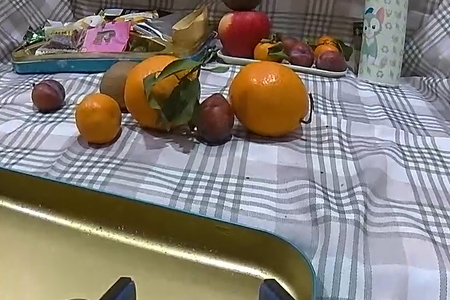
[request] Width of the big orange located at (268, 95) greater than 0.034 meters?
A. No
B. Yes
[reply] B
